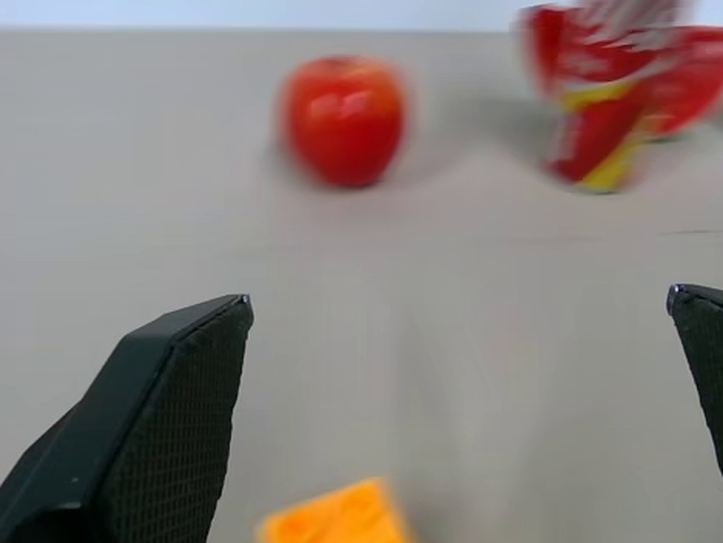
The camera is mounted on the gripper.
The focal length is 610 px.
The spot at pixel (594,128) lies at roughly 328 mm from the camera.
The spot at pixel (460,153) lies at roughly 384 mm from the camera.
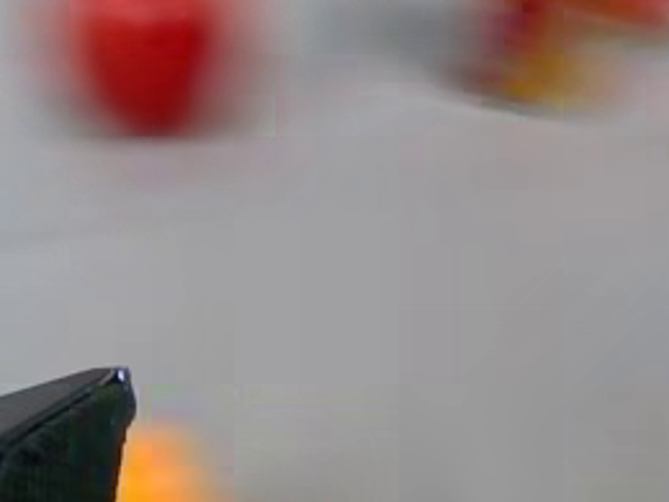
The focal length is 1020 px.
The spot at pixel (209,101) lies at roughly 395 mm from the camera.
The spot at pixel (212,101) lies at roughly 397 mm from the camera.
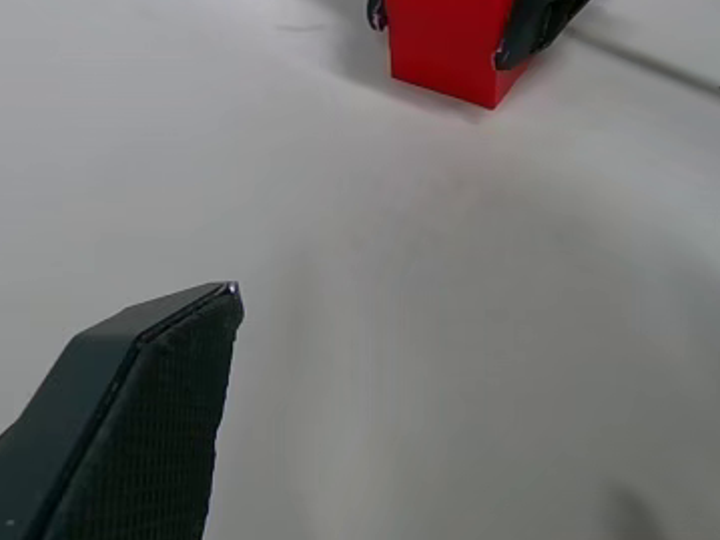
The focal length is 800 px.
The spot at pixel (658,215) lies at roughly 176 mm from the camera.
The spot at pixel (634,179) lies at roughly 185 mm from the camera.
